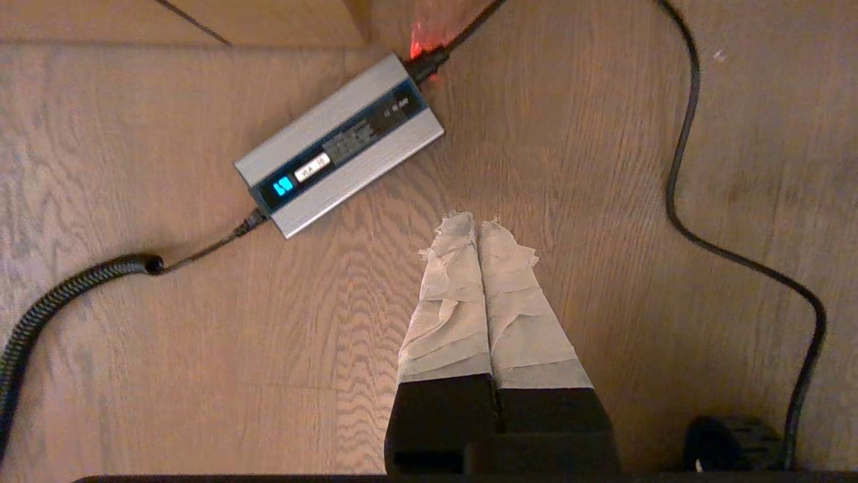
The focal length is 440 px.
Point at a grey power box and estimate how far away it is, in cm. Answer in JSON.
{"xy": [371, 126], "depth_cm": 48.1}
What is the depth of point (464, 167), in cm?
53.8
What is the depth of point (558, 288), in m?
0.561
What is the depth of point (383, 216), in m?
0.550
